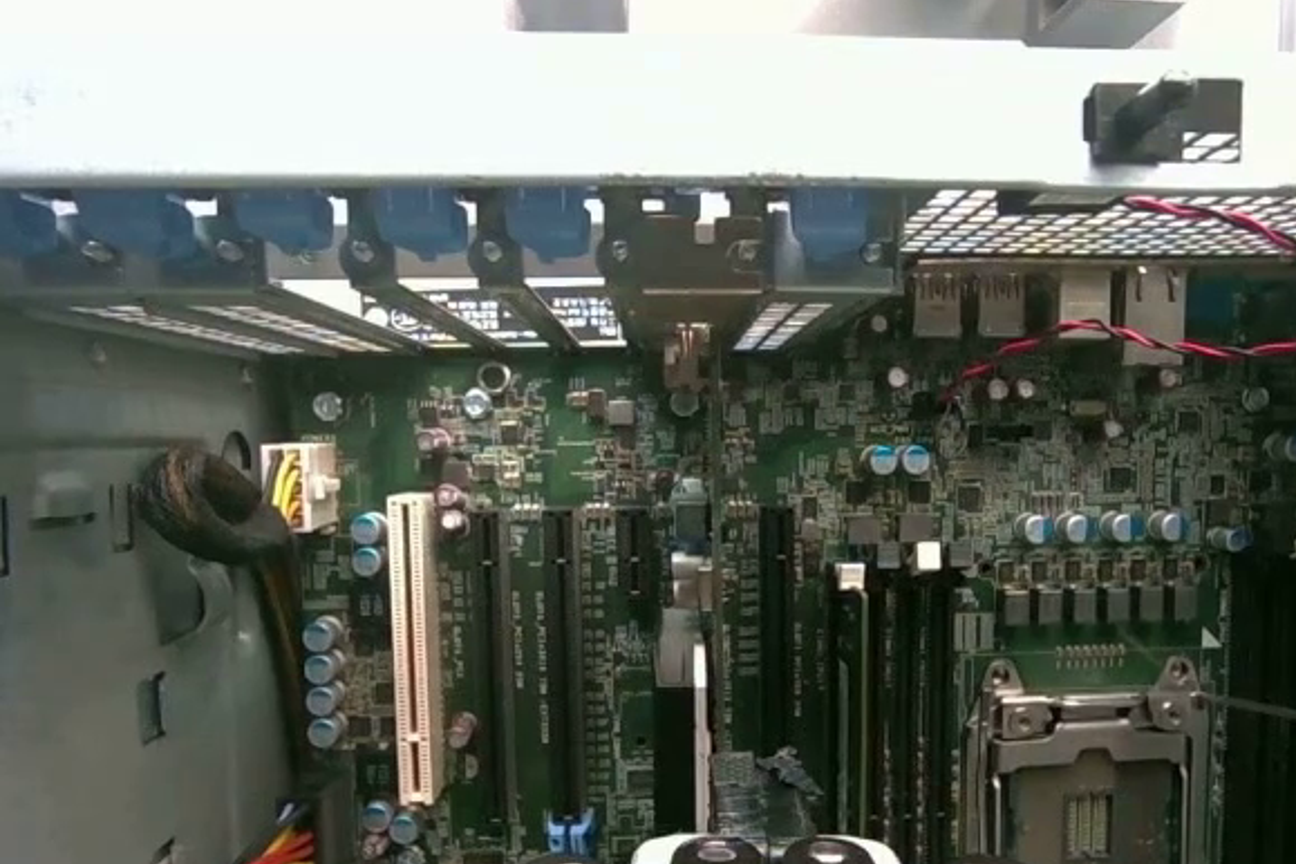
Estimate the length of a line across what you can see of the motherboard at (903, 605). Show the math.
Physical size ~ 27.4 cm
Edge pixels: (306, 589), (1228, 614)
Size in pixels = sqrt((1228 - 306)**2 + (614 - 589)**2) = 922 px
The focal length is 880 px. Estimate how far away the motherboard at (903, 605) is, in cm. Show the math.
Distance from the camera = focal length * physical size / size in pixels = 880 * 27.4 / 922 = 26.2 cm
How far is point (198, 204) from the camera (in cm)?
13.6
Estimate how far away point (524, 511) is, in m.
0.253
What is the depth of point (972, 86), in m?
0.102
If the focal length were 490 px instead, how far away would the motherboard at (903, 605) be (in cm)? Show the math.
Distance from the camera = focal length * physical size / size in pixels = 490 * 27.4 / 922 = 14.6 cm
